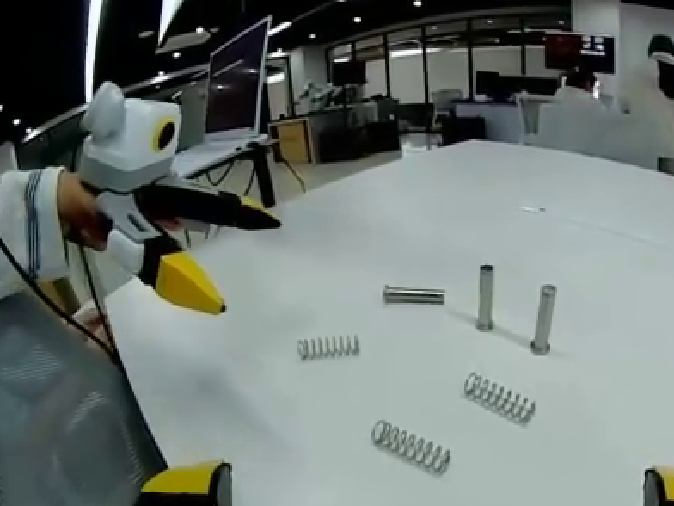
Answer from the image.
(1) The spot at (253, 396) and the spot at (399, 88): how much farther off is the second one, in inches? Answer in JSON.
Solution: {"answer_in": 212.8}
(2) The spot at (239, 40) or the spot at (655, 40): which one is farther away from the camera? Answer in JSON.
Solution: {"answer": "spot at (655, 40)"}
(3) Depth check: is the spot at (602, 460) in front of the spot at (287, 295) from the camera's point of view? Answer in JSON.
Solution: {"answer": true}
(4) What distance is the spot at (623, 455) from the camera at, in inches? Answer in JSON.
Solution: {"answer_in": 5.7}
(5) For the log: distance between the spot at (253, 396) and the spot at (602, 460), in inches? Answer in JSON.
Solution: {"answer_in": 10.2}
